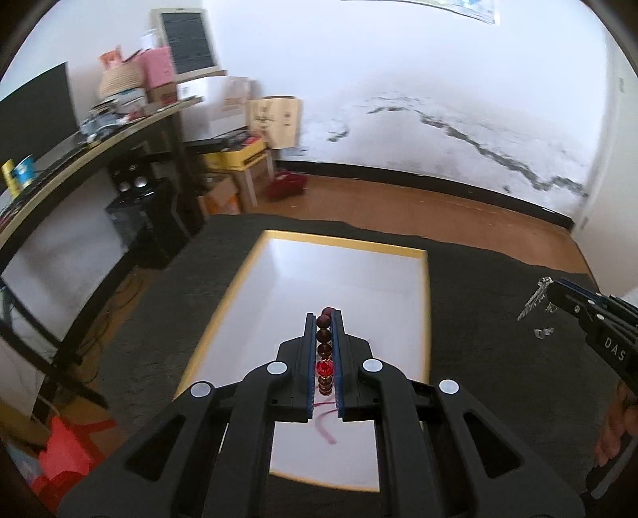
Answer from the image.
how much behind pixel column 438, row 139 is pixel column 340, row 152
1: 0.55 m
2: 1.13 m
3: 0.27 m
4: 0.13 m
3

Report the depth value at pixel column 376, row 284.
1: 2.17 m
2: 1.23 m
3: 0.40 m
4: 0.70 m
3

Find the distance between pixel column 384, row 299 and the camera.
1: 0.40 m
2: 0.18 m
1

